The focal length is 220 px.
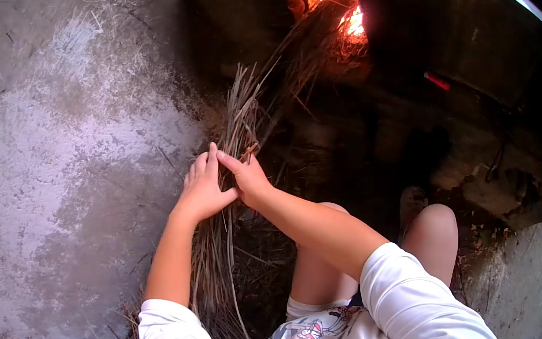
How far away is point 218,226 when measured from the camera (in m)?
0.414

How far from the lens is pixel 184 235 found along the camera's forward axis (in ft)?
1.047

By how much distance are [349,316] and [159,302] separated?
31.1 cm

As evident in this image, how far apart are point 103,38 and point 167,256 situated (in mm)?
554

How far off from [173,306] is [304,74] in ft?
1.968

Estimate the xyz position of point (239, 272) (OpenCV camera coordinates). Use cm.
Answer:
(-12.3, 42.8, 85.2)

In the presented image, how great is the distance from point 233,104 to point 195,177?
15.4 cm

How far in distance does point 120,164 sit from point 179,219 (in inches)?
16.14

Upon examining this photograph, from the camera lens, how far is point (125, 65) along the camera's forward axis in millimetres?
470

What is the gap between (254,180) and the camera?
1.239ft

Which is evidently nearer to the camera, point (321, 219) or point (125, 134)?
point (321, 219)

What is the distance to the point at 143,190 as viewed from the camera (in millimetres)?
669

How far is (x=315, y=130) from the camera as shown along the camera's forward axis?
0.897m

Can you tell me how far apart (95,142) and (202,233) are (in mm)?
407

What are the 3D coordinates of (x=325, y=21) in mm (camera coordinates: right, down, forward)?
(170, -435, 543)

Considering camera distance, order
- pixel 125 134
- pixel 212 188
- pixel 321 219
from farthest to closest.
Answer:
pixel 125 134 → pixel 212 188 → pixel 321 219

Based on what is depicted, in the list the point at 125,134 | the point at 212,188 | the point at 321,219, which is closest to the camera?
the point at 321,219

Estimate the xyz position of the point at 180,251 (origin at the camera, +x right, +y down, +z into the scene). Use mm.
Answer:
(-142, 129, 317)

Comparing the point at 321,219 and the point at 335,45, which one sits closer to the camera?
the point at 321,219

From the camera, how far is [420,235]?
1.041ft

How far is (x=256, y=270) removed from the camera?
0.815 meters

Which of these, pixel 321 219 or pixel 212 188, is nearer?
pixel 321 219

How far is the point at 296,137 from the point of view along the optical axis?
3.023ft
